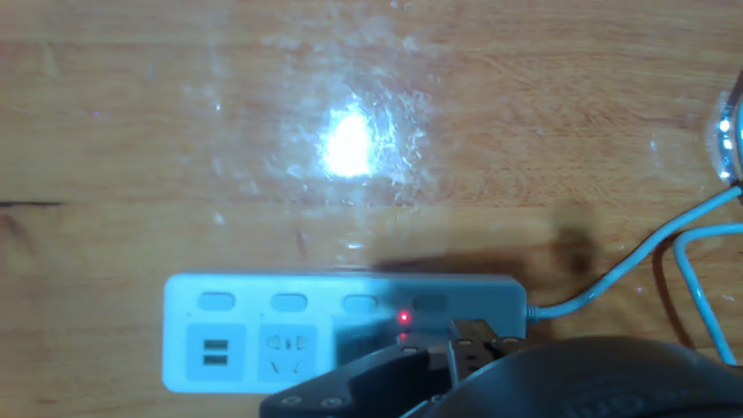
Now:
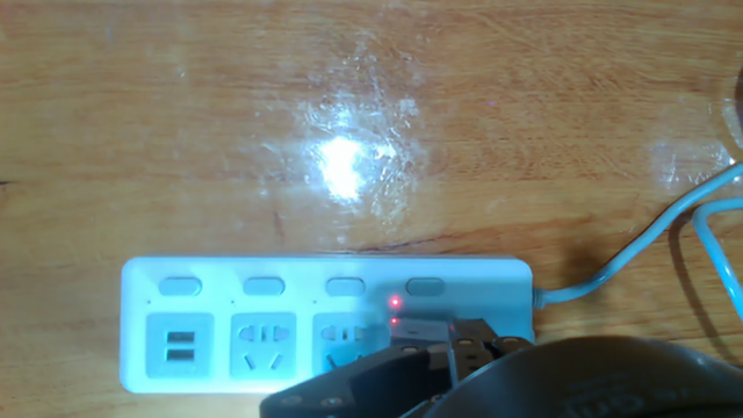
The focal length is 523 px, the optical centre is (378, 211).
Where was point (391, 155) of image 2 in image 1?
[403, 182]
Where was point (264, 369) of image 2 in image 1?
[287, 373]
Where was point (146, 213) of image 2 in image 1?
[184, 231]
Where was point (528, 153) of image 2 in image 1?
[527, 183]
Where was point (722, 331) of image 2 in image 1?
[698, 345]
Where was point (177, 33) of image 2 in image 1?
[212, 70]
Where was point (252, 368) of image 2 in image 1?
[277, 372]
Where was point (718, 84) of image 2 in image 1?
[703, 121]
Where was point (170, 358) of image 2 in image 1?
[206, 362]
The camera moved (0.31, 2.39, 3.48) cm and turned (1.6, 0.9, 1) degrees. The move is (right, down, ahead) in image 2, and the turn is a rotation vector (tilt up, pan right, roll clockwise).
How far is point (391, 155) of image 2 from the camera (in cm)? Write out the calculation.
Same point in image 1: (403, 182)
Lens distortion: small
Without the rotation = (403, 182) rotated by (-1.6, -0.9, -1) degrees = (394, 196)
Shift in y = 196 - 155 = 41 px
Pixels from centre = 196 - 211 = -15 px
Depth = (focal length * move down - pixels from centre * move ahead) / shift = (523 * 2.39 - (-15) * 3.48) / 41 = (1249.97 - (-52.2)) / 41 = 1302.17 / 41 = 31.8 cm
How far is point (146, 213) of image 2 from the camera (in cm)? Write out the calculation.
Same point in image 1: (184, 231)
Lens distortion: small
Without the rotation = (184, 231) rotated by (-1.6, -0.9, -1) degrees = (175, 249)
Shift in y = 249 - 213 = 36 px
Pixels from centre = 249 - 211 = 38 px
Depth = (focal length * move down - pixels from centre * move ahead) / shift = (523 * 2.39 - 38 * 3.48) / 36 = (1249.97 - 132.24) / 36 = 1117.73 / 36 = 31.0 cm
